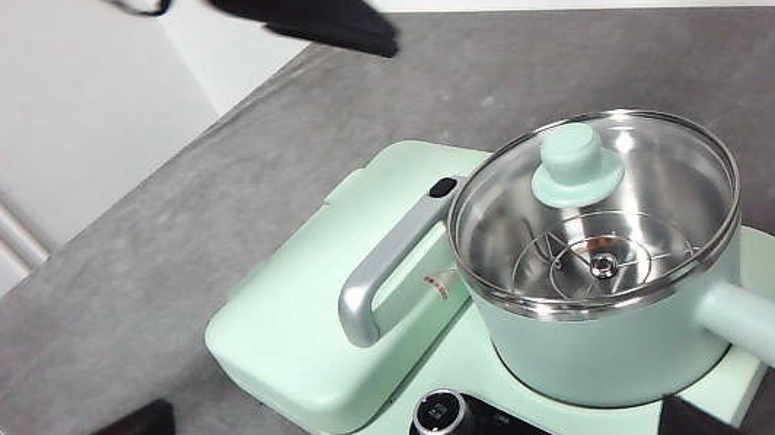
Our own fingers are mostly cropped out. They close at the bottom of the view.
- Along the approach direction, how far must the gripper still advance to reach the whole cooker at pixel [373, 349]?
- 26.8 cm more.
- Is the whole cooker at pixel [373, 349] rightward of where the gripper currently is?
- nope
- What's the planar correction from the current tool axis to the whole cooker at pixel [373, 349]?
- It's 2.7 cm left and 13.3 cm down.
